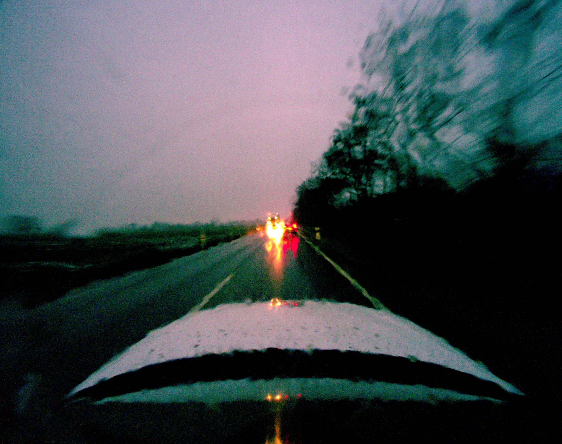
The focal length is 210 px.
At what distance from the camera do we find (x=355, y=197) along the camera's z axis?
27805mm

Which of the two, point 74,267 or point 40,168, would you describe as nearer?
point 40,168

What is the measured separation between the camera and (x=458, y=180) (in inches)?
427

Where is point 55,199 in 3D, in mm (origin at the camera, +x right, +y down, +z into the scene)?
(-8497, -775, 7800)

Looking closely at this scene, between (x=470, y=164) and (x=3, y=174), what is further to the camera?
(x=470, y=164)

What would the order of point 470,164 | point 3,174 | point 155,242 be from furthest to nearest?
point 155,242 > point 470,164 > point 3,174

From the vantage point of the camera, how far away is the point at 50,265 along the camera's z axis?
1748cm

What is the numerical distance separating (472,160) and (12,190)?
20643 mm

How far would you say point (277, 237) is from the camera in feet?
75.1

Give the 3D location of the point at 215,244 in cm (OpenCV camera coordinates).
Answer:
(-575, 193, 1748)

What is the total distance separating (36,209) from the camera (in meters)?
7.52

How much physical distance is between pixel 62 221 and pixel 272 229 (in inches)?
1928

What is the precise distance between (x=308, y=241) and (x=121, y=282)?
12.5 meters

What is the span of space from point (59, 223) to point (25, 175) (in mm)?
1843

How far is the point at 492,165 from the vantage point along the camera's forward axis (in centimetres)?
1077

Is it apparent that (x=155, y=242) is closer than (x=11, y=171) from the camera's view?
No

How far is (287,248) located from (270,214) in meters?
37.4

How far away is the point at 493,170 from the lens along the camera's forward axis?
10.7 metres

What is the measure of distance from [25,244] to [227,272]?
737cm

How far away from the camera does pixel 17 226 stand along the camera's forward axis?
710 centimetres

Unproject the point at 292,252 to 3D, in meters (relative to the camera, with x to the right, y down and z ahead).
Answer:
(0.85, 3.34, 22.76)

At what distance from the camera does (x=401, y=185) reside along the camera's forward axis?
12772mm

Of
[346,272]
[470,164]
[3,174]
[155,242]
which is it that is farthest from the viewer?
[155,242]
